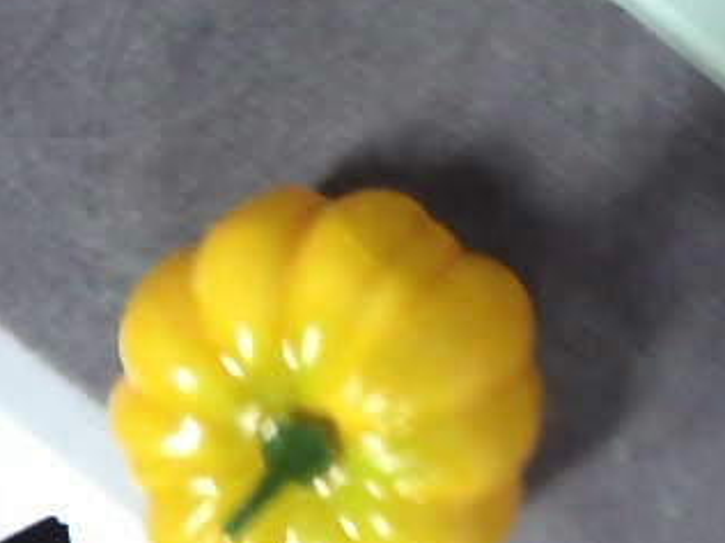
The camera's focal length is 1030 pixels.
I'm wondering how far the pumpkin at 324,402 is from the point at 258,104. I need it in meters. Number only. 0.078
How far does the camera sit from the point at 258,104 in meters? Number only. 0.227
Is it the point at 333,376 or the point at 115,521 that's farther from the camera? point at 115,521
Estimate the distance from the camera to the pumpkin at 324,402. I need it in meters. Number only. 0.178
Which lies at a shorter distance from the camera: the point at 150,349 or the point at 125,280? point at 150,349
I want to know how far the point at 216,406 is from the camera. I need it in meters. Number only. 0.185
